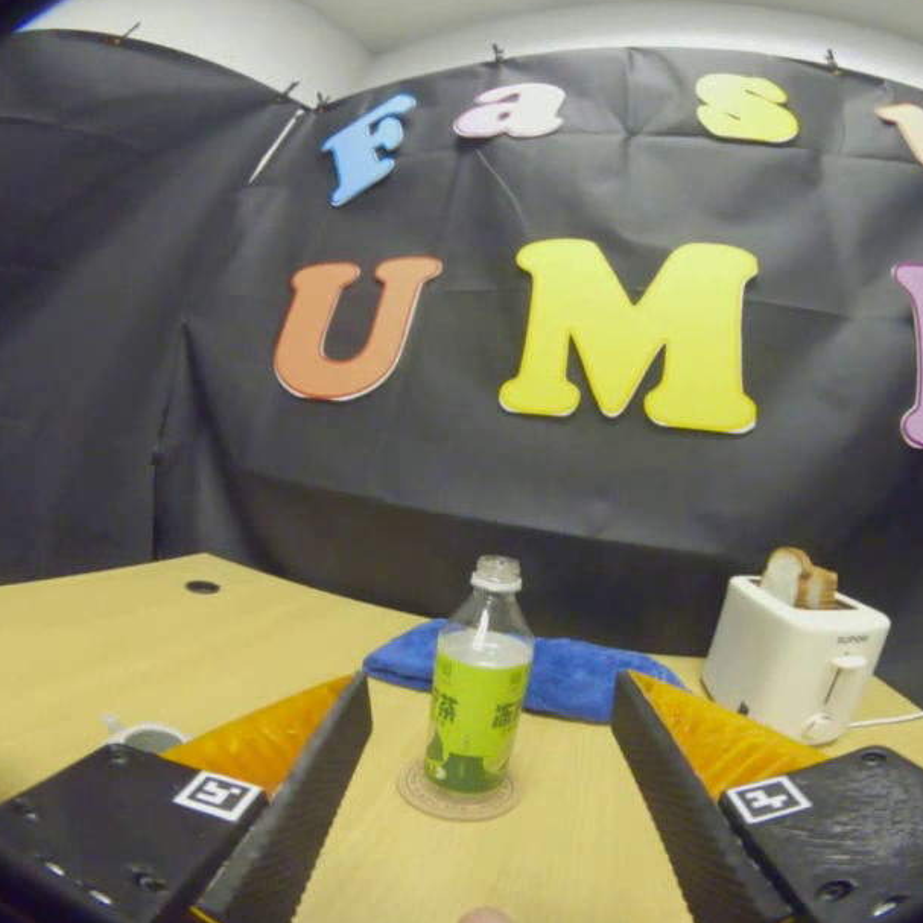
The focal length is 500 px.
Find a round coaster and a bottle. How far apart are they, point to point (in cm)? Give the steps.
Round coaster: at (467, 808), depth ≈ 28.4 cm
Bottle: at (487, 640), depth ≈ 29.0 cm
Offset across the image ≈ 14.7 cm
Depth offset = 29.0 − 28.4 = 0.6 cm
Straight-line distance = √(offset across the image² + depth offset²) = √(14.7² + 0.6²) = 14.7 cm
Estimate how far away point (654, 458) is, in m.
0.628
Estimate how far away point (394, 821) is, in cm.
26.1
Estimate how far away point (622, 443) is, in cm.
64.6
